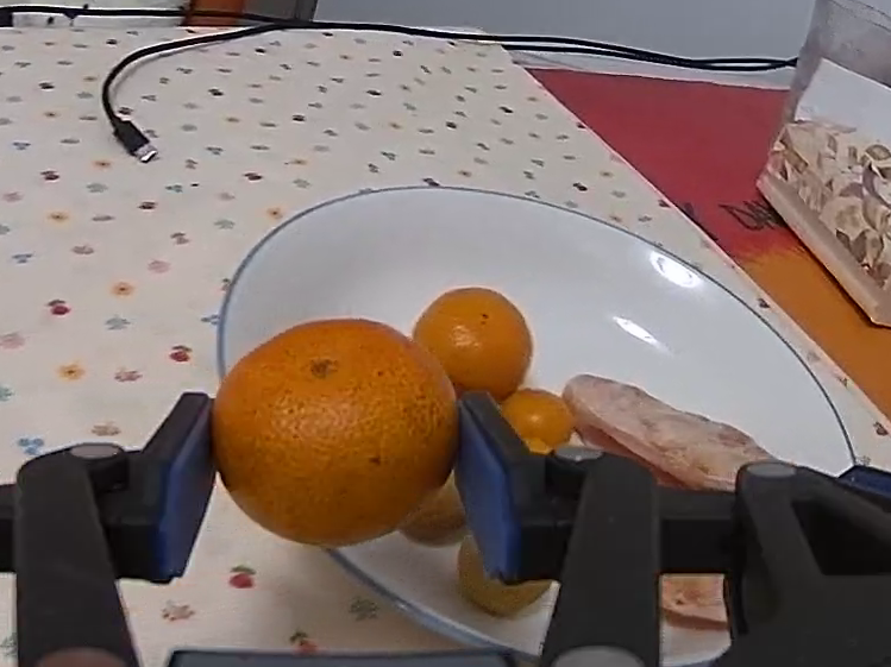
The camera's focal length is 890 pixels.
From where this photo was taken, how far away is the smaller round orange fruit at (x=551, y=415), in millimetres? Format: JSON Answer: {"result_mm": 254}
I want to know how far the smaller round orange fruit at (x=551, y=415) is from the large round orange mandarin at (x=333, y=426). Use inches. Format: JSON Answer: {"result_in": 5.6}
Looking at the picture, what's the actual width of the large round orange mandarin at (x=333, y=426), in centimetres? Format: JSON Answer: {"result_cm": 3.9}
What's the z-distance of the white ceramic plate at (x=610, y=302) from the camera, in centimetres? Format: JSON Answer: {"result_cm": 32.4}
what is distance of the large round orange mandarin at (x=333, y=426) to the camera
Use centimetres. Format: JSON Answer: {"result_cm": 13.0}
